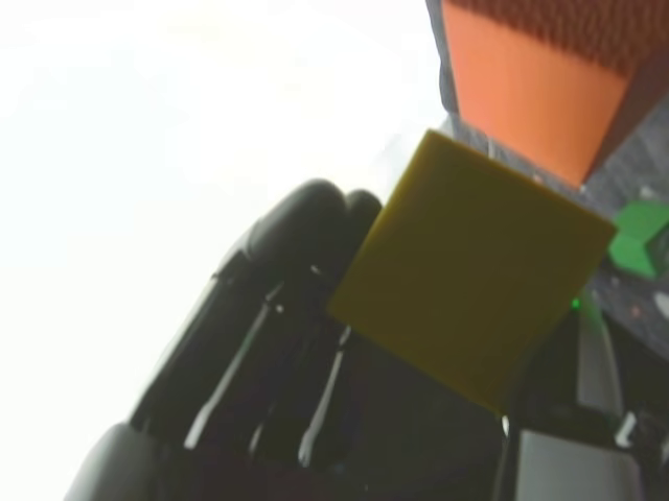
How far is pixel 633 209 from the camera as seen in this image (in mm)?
163
